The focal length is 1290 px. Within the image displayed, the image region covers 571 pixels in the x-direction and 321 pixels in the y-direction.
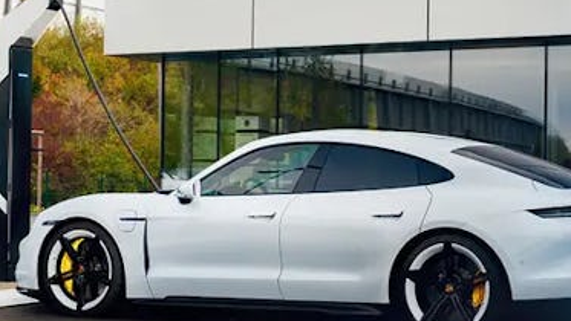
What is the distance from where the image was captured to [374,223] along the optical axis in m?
8.86

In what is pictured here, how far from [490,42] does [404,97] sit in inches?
67.9

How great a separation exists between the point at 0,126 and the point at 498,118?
10330 mm

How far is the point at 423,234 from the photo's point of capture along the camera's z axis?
8776 mm

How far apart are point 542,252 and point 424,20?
40.6 ft

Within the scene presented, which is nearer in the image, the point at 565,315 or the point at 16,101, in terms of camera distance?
the point at 565,315

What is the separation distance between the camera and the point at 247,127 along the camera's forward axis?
2244 centimetres

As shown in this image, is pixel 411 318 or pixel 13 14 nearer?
pixel 411 318

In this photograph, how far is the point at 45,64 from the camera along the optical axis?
5514cm

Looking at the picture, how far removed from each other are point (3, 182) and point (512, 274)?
5720mm

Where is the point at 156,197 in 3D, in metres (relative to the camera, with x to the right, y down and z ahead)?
(-0.98, 0.28, 9.80)

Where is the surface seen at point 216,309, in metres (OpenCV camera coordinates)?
(-0.58, 1.26, 10.88)

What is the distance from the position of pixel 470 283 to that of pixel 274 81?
13.6 m

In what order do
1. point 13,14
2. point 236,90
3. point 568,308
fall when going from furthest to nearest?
point 236,90, point 13,14, point 568,308

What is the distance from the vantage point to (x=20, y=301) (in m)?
10.9

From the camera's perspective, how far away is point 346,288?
8933mm

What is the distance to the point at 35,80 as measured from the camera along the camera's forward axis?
4393 cm

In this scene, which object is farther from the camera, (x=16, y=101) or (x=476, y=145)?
(x=16, y=101)

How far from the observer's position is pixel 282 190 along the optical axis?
939 centimetres

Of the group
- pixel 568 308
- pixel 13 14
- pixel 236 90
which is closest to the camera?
pixel 568 308

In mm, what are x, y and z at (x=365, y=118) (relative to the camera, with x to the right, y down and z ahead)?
(1328, -702, 21784)

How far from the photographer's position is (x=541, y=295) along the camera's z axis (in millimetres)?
8412

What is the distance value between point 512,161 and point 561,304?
1.21 m
